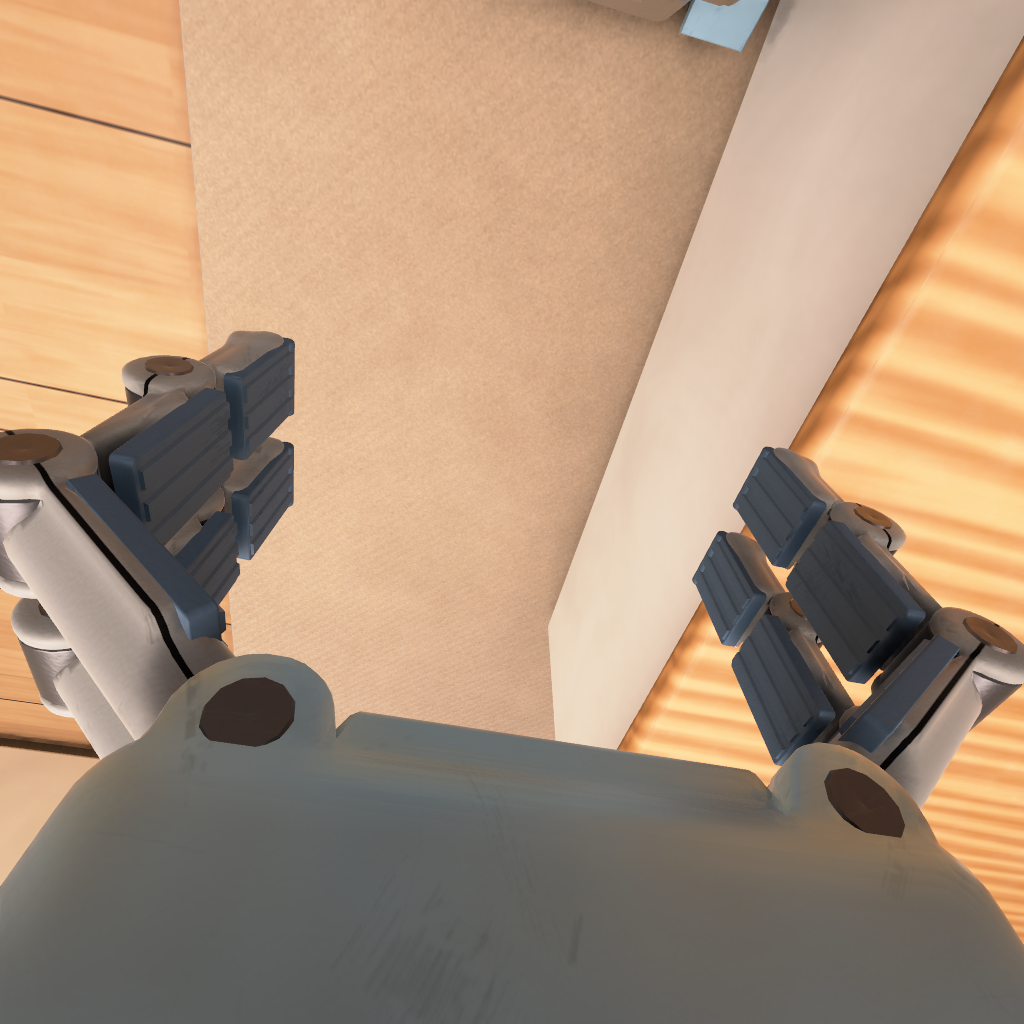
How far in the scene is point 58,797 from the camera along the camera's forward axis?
172.0 centimetres

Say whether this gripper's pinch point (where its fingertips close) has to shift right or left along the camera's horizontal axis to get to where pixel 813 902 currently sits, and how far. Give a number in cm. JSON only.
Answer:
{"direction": "right", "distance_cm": 2.3}

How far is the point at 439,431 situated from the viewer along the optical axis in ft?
3.914

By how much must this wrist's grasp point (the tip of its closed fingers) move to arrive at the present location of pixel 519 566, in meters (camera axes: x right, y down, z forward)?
(0.017, 0.152, 1.255)

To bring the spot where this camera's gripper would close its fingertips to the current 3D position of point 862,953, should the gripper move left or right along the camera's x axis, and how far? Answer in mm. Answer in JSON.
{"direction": "right", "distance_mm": 25}

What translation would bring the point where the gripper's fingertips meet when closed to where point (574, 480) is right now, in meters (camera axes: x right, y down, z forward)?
(0.143, -0.063, 1.111)

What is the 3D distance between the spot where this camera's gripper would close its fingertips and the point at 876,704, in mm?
97

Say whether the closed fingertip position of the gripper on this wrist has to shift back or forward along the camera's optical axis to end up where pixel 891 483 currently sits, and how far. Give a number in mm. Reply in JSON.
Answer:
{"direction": "forward", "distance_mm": 281}

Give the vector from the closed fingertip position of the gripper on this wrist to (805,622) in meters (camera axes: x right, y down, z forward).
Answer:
(0.067, 0.037, -0.020)

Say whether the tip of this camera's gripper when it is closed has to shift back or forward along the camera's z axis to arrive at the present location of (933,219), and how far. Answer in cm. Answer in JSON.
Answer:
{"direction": "forward", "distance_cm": 19.3}

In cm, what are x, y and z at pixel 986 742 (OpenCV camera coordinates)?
(54.1, 26.3, 61.7)

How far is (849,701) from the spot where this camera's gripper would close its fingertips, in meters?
0.092

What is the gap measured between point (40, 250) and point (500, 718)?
1.616 metres

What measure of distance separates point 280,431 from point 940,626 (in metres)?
1.265

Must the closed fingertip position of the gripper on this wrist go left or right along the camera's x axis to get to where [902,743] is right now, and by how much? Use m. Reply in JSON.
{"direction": "right", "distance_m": 0.048}

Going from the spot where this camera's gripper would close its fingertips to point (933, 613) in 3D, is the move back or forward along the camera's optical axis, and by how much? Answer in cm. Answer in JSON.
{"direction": "back", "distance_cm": 5.2}

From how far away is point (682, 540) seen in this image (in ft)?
2.373

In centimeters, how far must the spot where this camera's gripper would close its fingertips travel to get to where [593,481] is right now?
113.0

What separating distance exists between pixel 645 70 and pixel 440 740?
1.089 m

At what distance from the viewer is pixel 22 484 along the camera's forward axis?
0.223 ft
